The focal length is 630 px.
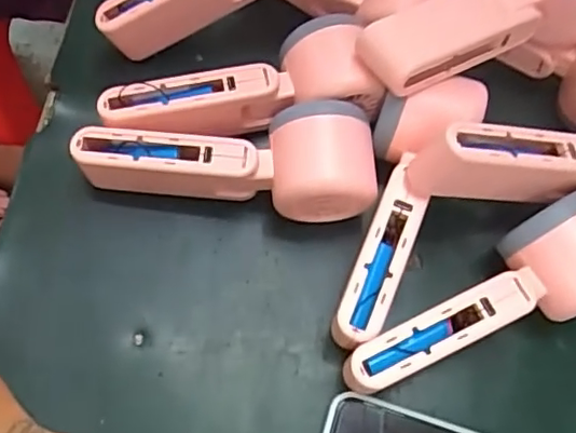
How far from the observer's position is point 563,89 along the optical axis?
0.408m

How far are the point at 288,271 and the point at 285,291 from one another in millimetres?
12

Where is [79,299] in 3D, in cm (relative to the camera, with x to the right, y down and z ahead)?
(-12.3, 4.9, 36.5)

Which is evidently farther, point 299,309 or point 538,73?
point 538,73

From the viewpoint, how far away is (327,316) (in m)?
0.358

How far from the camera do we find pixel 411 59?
0.331 meters

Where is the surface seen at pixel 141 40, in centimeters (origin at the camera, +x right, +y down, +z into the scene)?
(-9.2, -11.1, 39.2)

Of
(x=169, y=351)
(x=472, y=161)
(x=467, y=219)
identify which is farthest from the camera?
(x=467, y=219)

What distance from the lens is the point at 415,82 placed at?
34.1 cm

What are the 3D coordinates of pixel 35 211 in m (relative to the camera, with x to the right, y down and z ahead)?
(-0.153, -0.003, 0.373)

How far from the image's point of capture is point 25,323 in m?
0.353

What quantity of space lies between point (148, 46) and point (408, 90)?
0.554 ft

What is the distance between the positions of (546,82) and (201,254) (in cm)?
24.9

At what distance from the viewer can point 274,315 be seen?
35.9 centimetres

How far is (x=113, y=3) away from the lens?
376 mm

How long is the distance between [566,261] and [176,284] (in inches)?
8.34

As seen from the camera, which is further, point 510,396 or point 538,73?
point 538,73

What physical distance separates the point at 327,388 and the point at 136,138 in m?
0.174

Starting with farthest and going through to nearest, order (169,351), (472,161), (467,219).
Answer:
(467,219) → (169,351) → (472,161)

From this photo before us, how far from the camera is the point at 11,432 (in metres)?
0.260

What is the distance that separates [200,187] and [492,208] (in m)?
0.179

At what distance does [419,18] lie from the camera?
347mm

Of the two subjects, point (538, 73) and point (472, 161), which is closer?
point (472, 161)
